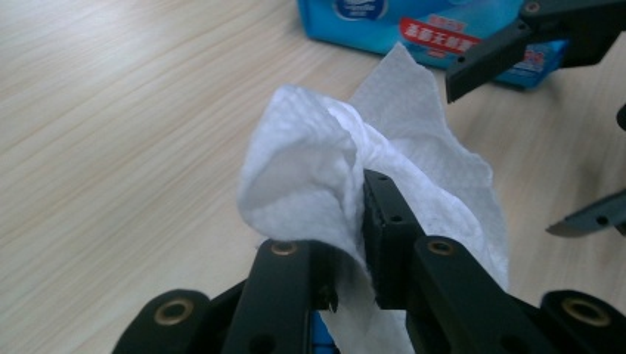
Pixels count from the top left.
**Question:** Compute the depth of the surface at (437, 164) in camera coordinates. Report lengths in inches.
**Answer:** Close to 5.4 in.

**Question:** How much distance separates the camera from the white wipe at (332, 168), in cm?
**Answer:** Approximately 8.3 cm.

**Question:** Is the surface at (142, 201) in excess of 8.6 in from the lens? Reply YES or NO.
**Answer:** NO

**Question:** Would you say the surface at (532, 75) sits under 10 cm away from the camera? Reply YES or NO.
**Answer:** NO

